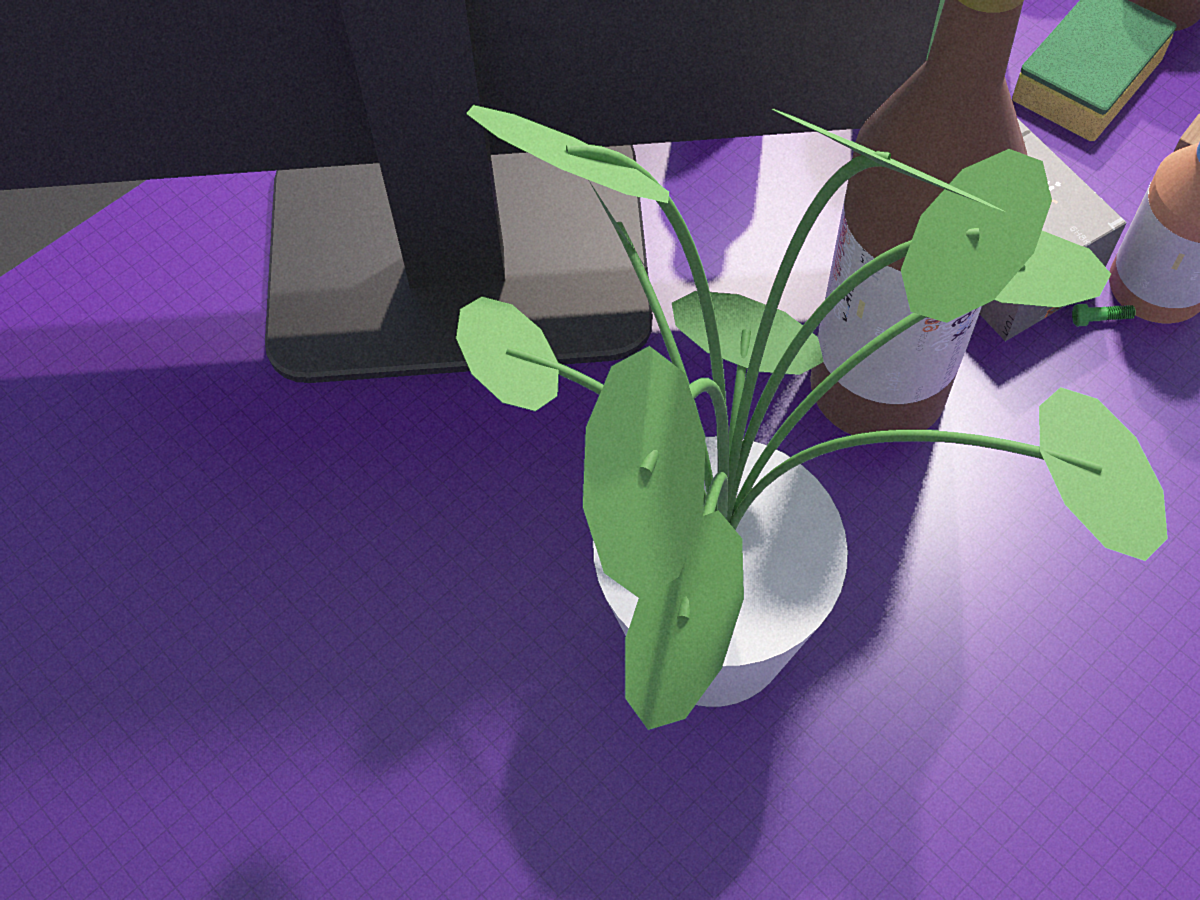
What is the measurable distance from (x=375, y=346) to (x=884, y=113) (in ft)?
1.057

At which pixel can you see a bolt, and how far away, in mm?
(1100,313), 787 mm

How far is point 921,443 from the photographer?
2.496 feet

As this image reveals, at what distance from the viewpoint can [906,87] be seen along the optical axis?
23.14 inches

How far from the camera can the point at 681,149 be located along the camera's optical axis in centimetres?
86.7

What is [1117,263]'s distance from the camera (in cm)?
79.5

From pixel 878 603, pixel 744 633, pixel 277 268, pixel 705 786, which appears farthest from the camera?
pixel 277 268

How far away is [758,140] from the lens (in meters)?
0.868

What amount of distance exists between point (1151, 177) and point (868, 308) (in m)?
0.288

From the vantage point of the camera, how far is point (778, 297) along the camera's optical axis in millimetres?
450

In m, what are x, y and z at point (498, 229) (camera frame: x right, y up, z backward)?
(-0.056, 0.121, -0.774)

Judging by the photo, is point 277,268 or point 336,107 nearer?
point 336,107

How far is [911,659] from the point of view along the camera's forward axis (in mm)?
701

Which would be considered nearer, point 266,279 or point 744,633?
point 744,633

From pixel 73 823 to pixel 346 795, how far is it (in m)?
0.130

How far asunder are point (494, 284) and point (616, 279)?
0.230 ft

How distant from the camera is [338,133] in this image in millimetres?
731

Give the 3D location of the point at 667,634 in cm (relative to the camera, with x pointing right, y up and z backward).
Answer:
(2.1, -5.6, -43.1)
